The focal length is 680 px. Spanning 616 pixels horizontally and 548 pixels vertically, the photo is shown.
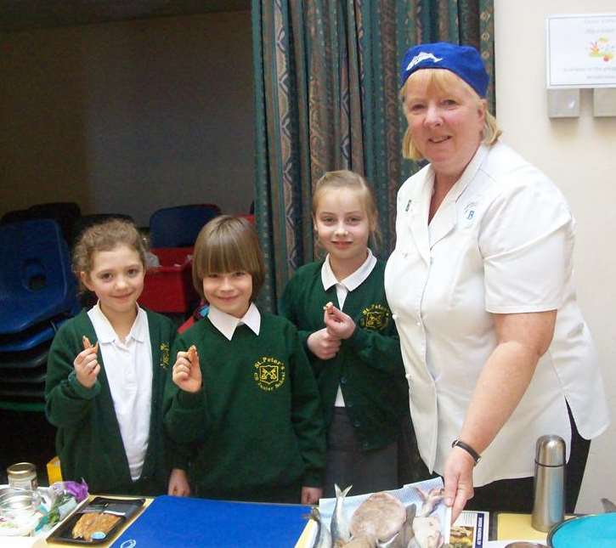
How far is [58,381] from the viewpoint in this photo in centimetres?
158

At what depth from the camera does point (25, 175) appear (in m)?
5.96

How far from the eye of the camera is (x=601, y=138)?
186cm

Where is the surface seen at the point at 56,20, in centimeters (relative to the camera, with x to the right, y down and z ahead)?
(-200, -201, 543)

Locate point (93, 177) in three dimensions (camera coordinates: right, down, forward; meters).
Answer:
(-1.84, -0.83, 5.86)

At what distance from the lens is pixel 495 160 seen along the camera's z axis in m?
1.29

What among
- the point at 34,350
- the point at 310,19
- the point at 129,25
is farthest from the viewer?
the point at 129,25

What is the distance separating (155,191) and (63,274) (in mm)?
2736

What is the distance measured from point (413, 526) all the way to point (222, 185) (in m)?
4.70

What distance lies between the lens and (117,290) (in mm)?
1601

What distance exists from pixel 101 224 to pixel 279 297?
24.7 inches

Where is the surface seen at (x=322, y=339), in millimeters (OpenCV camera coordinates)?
(35, 158, 1646)

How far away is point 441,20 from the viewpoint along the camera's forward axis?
1.93 m

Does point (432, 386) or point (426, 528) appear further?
point (432, 386)

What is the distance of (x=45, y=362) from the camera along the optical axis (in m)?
2.91

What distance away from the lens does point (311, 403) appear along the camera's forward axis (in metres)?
1.65

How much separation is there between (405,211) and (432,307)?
0.28m

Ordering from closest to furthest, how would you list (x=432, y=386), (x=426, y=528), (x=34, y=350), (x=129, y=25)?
(x=426, y=528)
(x=432, y=386)
(x=34, y=350)
(x=129, y=25)

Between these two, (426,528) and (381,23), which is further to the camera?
(381,23)

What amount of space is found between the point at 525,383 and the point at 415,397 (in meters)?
0.34

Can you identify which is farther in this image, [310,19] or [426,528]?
[310,19]

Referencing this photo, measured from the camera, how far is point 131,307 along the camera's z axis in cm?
166

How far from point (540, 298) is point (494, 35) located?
1004 mm
